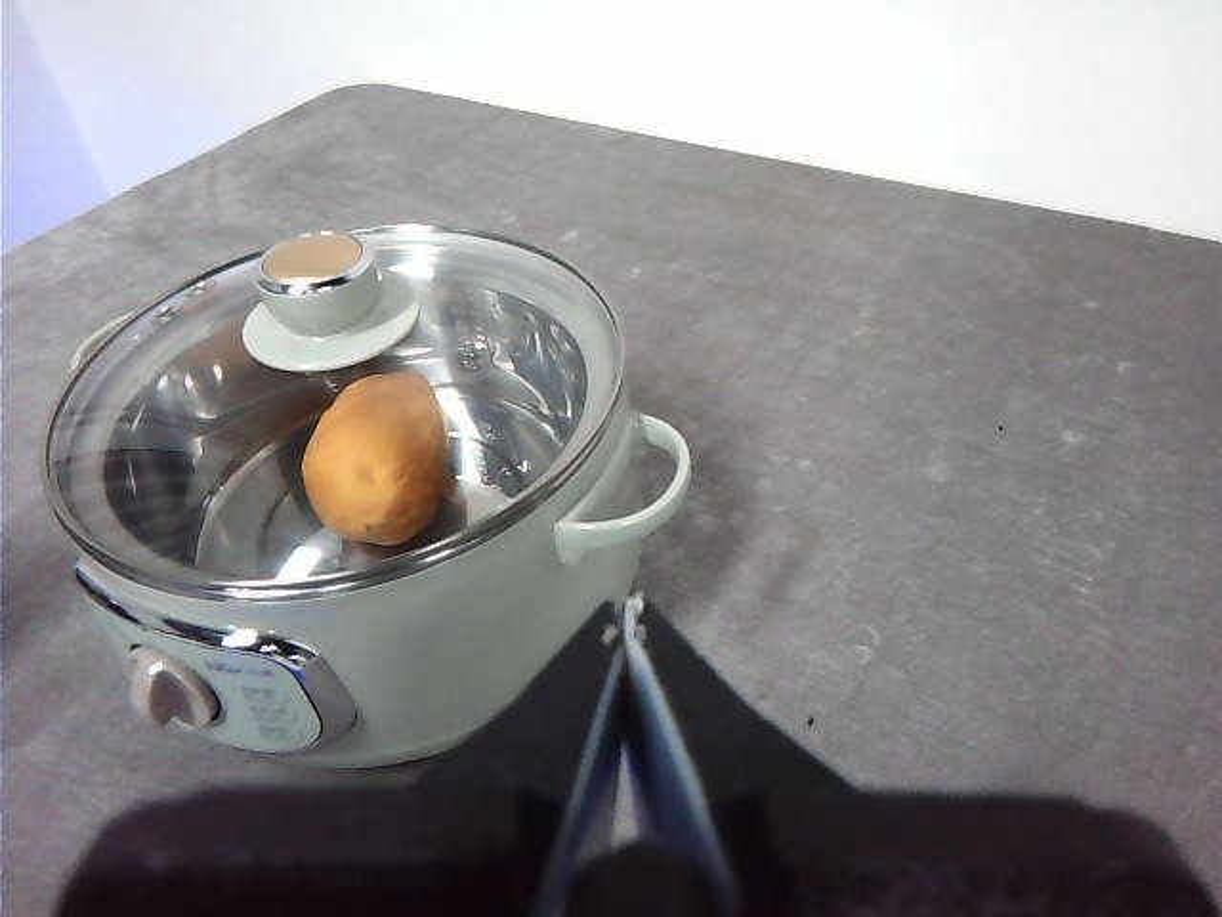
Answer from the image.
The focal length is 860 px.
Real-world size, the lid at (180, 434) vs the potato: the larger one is the lid.
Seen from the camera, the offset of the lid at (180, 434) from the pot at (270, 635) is 8.0 cm left, 7.2 cm up and 9.5 cm forward.
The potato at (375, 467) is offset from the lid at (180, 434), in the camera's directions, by 9.3 cm right, 1.5 cm down and 1.3 cm back.
